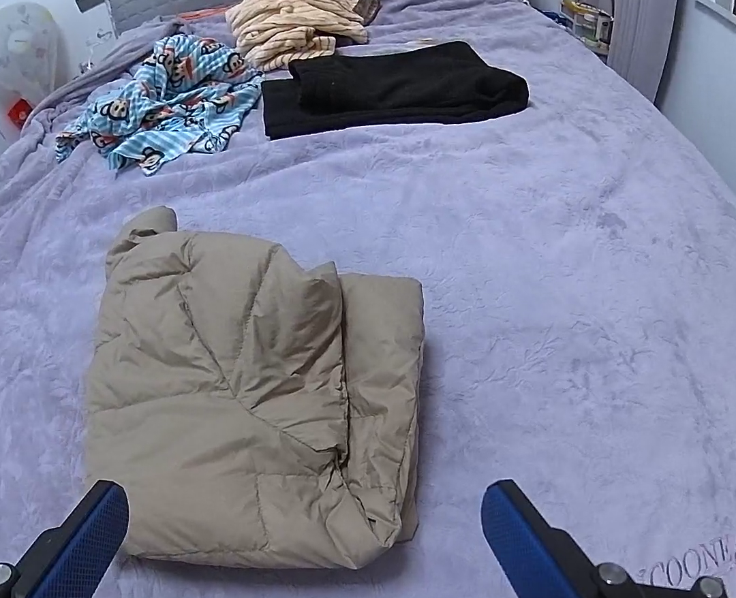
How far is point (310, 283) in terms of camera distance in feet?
1.013

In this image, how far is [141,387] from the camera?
29.4 centimetres

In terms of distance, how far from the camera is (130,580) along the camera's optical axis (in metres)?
0.267

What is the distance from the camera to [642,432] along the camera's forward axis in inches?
13.32

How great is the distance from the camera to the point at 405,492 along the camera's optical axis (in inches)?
10.30

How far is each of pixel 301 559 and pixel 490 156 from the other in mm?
587

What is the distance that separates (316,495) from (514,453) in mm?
186

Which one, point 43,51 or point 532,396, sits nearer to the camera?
point 532,396

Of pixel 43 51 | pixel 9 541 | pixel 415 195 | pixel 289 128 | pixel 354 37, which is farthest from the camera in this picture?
pixel 43 51

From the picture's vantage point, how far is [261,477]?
260 millimetres

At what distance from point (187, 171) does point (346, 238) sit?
0.317 meters

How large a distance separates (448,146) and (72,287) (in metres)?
0.606

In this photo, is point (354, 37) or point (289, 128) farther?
point (354, 37)

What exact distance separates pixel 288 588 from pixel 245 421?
0.483 ft

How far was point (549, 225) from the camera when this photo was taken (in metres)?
0.509

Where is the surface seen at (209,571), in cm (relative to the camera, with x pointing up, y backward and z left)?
(-22.8, -28.0, 12.8)

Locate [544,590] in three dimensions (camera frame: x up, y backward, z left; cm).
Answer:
(-6.1, -7.0, -4.2)

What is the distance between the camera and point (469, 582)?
272 mm

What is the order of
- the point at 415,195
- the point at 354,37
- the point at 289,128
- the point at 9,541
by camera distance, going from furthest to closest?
the point at 354,37, the point at 289,128, the point at 415,195, the point at 9,541

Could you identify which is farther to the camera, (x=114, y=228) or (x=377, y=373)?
(x=114, y=228)

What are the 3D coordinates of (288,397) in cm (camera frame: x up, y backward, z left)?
(-7.2, -29.9, 5.8)

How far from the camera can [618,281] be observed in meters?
0.450

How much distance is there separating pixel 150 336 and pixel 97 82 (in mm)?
1227
